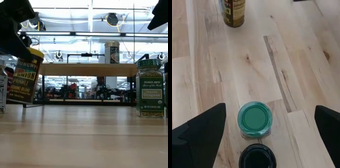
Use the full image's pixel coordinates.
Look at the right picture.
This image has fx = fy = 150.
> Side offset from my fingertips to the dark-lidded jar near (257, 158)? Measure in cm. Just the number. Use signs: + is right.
-1.0
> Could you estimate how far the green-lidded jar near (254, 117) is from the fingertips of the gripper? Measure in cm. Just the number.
8.8
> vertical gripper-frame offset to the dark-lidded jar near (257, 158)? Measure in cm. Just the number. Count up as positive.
-8.7
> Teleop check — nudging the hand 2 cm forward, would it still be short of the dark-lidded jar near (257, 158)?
yes
